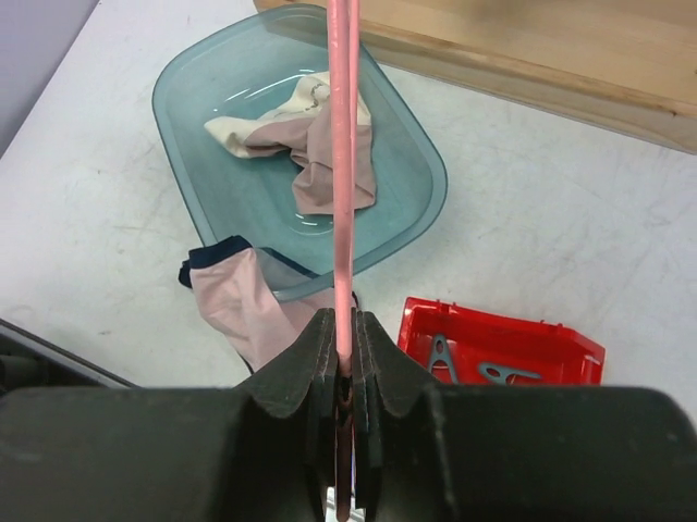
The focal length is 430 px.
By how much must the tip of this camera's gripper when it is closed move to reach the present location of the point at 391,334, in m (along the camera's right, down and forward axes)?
(0.051, 0.060, 0.304)

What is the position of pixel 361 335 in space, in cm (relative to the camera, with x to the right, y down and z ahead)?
(0.4, 2.0, 11.2)

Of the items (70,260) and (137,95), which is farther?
(137,95)

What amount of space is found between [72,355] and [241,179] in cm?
30.0

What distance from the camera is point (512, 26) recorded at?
0.54m

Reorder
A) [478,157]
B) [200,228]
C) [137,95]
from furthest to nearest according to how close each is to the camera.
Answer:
[137,95], [478,157], [200,228]

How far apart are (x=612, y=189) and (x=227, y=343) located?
0.46 metres

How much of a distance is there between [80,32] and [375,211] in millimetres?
609

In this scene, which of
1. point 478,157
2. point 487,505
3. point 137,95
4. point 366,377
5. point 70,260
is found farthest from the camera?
point 137,95

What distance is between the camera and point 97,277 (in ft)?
1.80

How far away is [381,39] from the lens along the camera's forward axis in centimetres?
52.0

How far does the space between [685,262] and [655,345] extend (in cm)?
9.1

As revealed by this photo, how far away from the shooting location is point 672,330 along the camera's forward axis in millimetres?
404

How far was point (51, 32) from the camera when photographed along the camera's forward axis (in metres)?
0.67

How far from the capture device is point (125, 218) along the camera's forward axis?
0.57 metres

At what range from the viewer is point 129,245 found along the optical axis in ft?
1.82

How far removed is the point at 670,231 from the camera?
43.1cm

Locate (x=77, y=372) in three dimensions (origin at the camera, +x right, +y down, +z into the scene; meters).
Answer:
(-0.319, 0.134, 0.504)

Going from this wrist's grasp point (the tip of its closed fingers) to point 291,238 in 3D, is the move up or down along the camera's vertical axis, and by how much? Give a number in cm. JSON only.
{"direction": "up", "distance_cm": 4.4}

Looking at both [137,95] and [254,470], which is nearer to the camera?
[254,470]

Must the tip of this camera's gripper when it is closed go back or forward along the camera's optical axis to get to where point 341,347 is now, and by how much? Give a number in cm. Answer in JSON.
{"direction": "back", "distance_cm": 4.1}

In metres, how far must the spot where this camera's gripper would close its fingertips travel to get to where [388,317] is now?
0.32

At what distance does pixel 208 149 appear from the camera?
0.56m

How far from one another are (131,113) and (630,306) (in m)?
0.68

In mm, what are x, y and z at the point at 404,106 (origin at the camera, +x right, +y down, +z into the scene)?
(61, -161, 448)

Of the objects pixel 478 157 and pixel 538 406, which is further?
pixel 478 157

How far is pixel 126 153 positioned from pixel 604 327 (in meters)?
0.63
